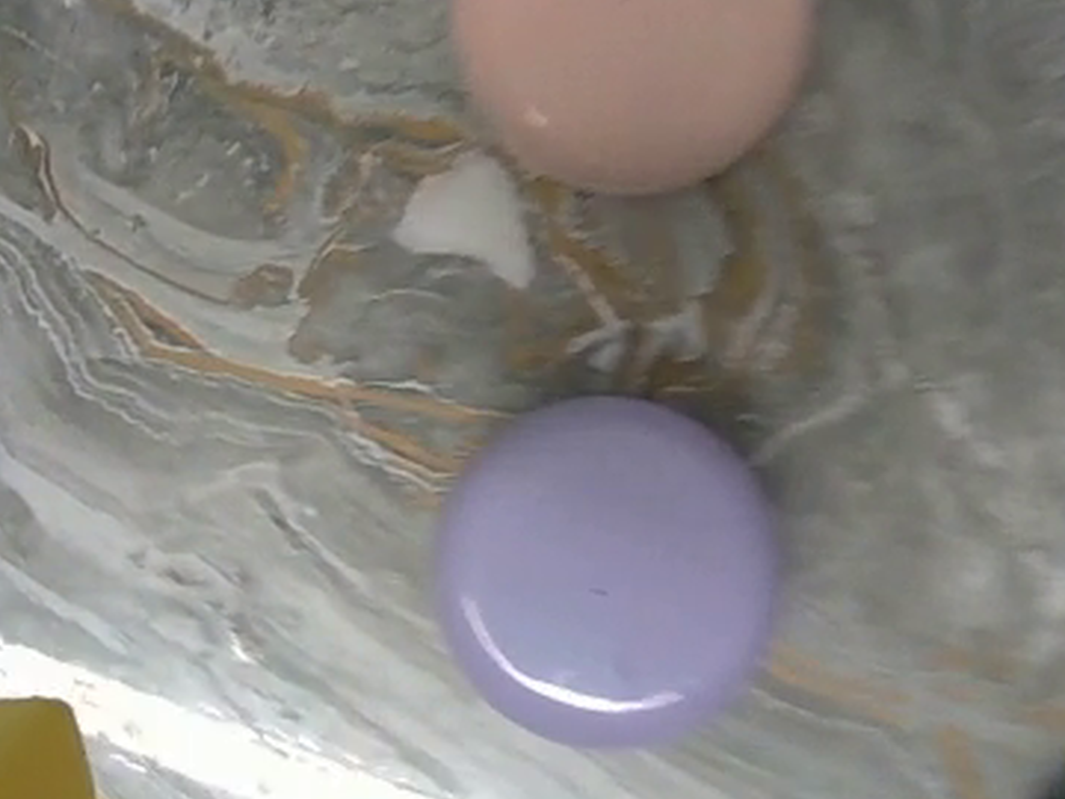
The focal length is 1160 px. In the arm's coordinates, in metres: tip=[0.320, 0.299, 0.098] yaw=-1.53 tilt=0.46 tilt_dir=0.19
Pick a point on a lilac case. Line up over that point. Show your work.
Lilac case: at (604, 566)
Spot straight below the gripper: (633, 570)
Offset right in the picture ≈ -0.004 m
Offset up in the picture ≈ 0.000 m
Picture right, in the arm's axes = (cos(yaw), sin(yaw)) = (cos(-1.53), sin(-1.53)) = (0.041, -0.999)
Picture up, in the arm's axes = (-sin(yaw), cos(yaw)) = (0.999, 0.041)
Move = offset right × picture right + offset up × picture up = -0.004 × (0.041, -0.999) + 0.000 × (0.999, 0.041) = (0.000, 0.004) m
Target = tip + move = (0.320, 0.299) + (0.000, 0.004) = (0.320, 0.303) m
Distance to move = √(0.000² + 0.004²) = 0.004 m
Lined up before moving (within 0.02 m)? 0.004 < 0.02, so yes
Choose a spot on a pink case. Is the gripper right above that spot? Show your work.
Pink case: at (631, 10)
Spot straight below the gripper: (633, 570)
Offset right in the picture ≈ 0.001 m
Offset up in the picture ≈ 0.074 m
Picture right, in the arm's axes = (cos(yaw), sin(yaw)) = (cos(-1.53), sin(-1.53)) = (0.041, -0.999)
Picture up, in the arm's axes = (-sin(yaw), cos(yaw)) = (0.999, 0.041)
Move = offset right × picture right + offset up × picture up = 0.001 × (0.041, -0.999) + 0.074 × (0.999, 0.041) = (0.074, 0.002) m
Target = tip + move = (0.320, 0.299) + (0.074, 0.002) = (0.394, 0.301) m
Distance to move = √(0.074² + 0.002²) = 0.074 m
Lined up (within 0.02 m)? 0.074 ≥ 0.02, so no
